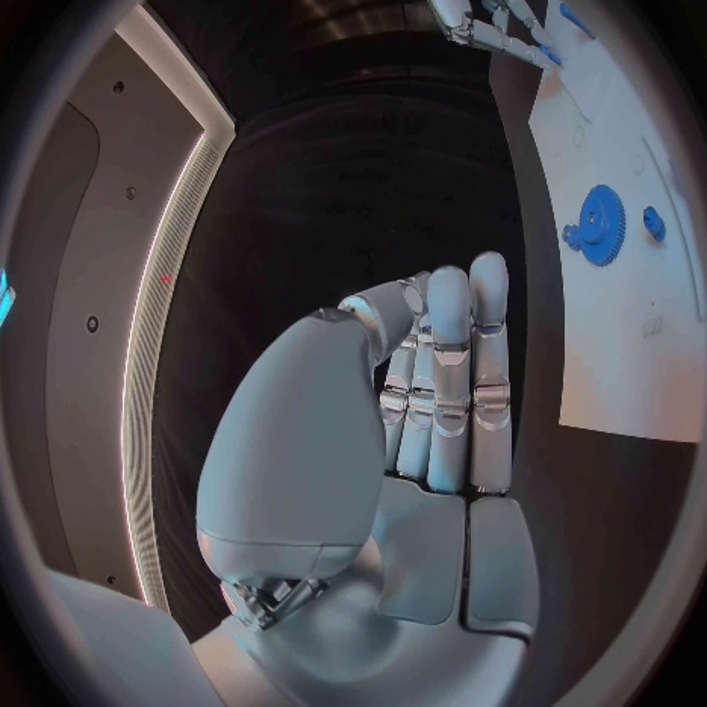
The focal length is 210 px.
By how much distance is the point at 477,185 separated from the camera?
1.885 feet

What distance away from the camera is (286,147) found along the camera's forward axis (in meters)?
0.859

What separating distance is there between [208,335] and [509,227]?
128.3 cm

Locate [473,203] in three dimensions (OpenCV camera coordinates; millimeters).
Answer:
(416, -420, 572)

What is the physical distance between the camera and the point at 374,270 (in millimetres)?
636

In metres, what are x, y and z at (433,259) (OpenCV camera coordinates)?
(0.250, -0.235, 0.587)

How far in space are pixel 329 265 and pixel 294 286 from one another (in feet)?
0.469

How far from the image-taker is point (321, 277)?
686 millimetres

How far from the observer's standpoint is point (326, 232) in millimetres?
705

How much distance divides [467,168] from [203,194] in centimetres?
157.1

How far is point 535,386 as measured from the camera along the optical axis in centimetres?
22.3

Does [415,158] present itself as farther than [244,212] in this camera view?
No

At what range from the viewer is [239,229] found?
2.818 feet

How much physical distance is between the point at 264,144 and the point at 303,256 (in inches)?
32.96

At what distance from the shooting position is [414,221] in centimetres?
62.0

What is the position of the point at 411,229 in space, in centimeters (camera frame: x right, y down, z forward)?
(19.0, -33.1, 61.9)

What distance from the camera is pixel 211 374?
2.612 ft

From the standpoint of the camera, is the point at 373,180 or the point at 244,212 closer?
the point at 373,180

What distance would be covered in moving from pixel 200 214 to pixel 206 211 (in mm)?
76

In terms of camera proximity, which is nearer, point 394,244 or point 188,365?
point 394,244

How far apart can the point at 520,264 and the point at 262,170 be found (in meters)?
1.232
